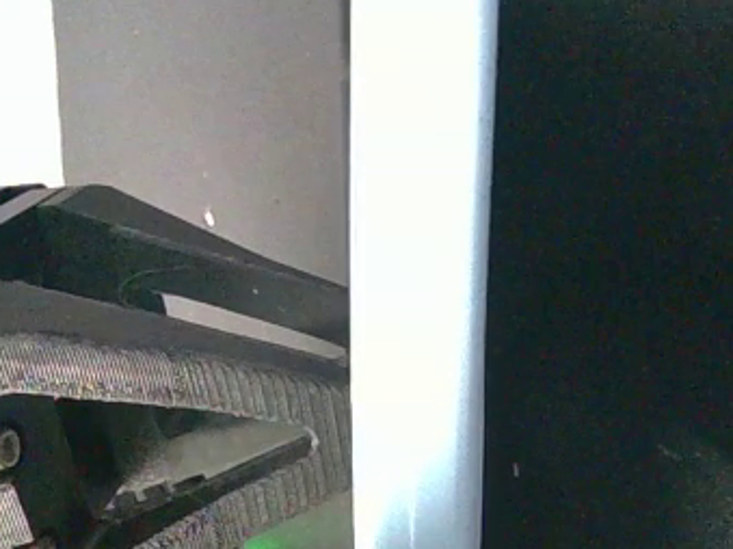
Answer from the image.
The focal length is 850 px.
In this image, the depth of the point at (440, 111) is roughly 76 mm.
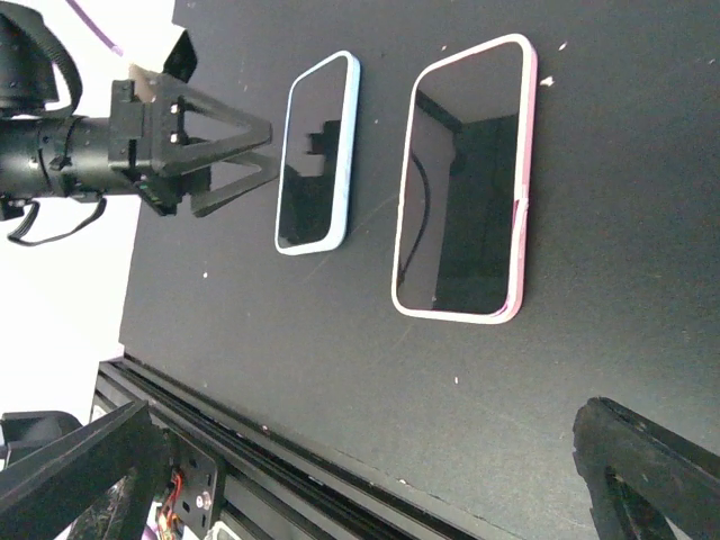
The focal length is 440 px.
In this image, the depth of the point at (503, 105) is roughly 227 mm.
